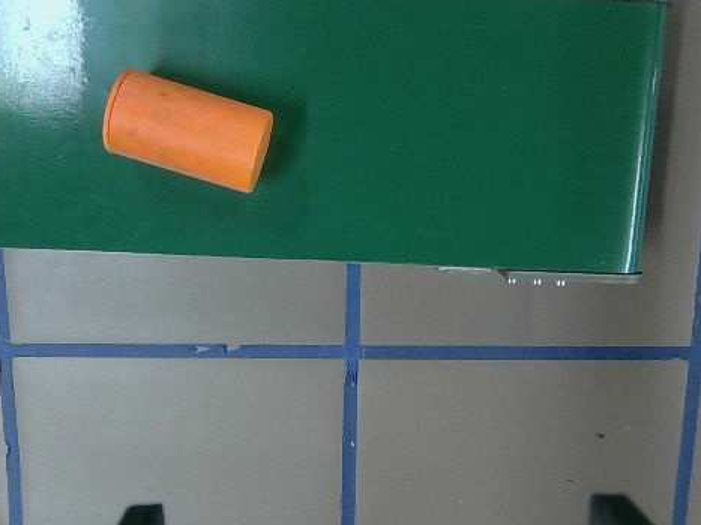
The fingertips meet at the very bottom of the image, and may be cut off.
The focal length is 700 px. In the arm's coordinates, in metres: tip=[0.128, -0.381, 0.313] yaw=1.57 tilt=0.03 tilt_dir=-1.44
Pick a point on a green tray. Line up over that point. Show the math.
Green tray: pixel (457, 129)
Going straight down, the gripper lands at: (352, 294)
Offset right in the picture ≈ 0.059 m
Offset up in the picture ≈ 0.105 m
Picture right, in the arm's axes = (cos(yaw), sin(yaw)) = (cos(1.57), sin(1.57)) = (0.001, 1.000)
Picture up, in the arm's axes = (-sin(yaw), cos(yaw)) = (-1.000, 0.001)
Move = offset right · picture right + offset up · picture up = 0.059 · (0.001, 1.000) + 0.105 · (-1.000, 0.001) = (-0.105, 0.059) m
Target = tip + move = (0.128, -0.381) + (-0.105, 0.059) = (0.023, -0.322) m
Distance to move = √((-0.105)² + 0.059²) = 0.120 m
Already lined up (within 0.02 m)? 0.120 ≥ 0.02, so no
